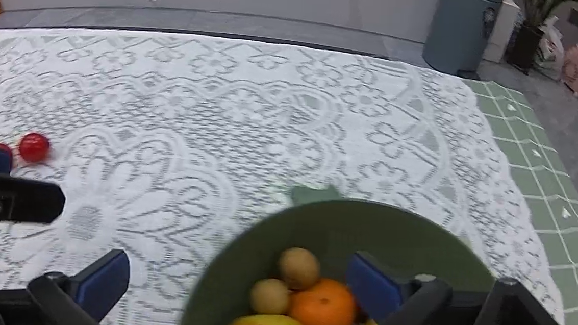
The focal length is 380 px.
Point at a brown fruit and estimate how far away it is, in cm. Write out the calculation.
Pixel: (298, 264)
Edge pixels: (279, 268), (319, 268)
Span in the image = 319 − 279 = 40 px
Real span ≈ 2.5 cm
Depth = focal length × real span / span in the image = 380 × 2.5 / 40 = 23.8 cm
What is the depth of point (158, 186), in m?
0.341
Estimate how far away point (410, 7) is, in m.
1.373
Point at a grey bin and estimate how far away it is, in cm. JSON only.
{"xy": [471, 1], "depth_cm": 108.6}
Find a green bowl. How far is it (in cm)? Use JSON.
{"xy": [405, 243], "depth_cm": 23.2}
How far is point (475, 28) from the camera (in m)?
1.142
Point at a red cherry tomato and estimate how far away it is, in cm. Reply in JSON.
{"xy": [34, 146], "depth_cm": 34.1}
